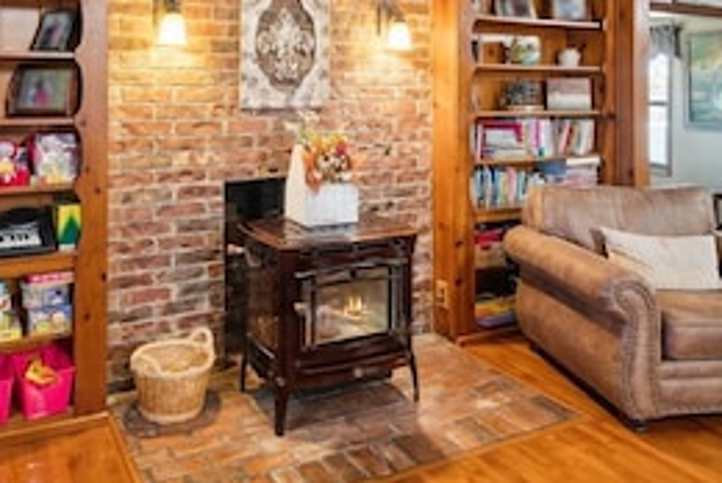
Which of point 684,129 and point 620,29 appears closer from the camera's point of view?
point 620,29

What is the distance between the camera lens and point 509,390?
11.0 feet

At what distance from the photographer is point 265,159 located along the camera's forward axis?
3.32m

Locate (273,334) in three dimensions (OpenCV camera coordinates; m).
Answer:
(-0.38, 0.35, 2.88)

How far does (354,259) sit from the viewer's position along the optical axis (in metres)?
2.88

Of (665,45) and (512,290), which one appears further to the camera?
(665,45)

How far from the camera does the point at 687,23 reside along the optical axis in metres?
6.53

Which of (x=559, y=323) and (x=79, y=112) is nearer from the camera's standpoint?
(x=79, y=112)

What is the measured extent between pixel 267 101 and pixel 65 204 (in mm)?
1099

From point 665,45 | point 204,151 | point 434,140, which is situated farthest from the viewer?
point 665,45

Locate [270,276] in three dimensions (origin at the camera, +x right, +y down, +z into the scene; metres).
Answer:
(-0.39, 0.11, 2.83)

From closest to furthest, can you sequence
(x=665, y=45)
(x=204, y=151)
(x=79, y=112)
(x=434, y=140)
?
(x=79, y=112)
(x=204, y=151)
(x=434, y=140)
(x=665, y=45)

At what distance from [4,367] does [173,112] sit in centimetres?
127

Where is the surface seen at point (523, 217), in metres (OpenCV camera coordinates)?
(0.86, -0.17, 3.79)

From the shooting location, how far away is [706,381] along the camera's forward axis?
9.92ft

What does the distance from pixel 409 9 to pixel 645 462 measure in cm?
235

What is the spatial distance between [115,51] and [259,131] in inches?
31.8

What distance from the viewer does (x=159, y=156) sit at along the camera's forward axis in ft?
9.96

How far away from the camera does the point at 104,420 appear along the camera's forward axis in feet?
9.44

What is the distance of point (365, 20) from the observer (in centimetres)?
348

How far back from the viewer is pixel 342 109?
3.50m

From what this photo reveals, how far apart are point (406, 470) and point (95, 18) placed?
208 cm

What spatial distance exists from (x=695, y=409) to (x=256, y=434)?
1.78 metres
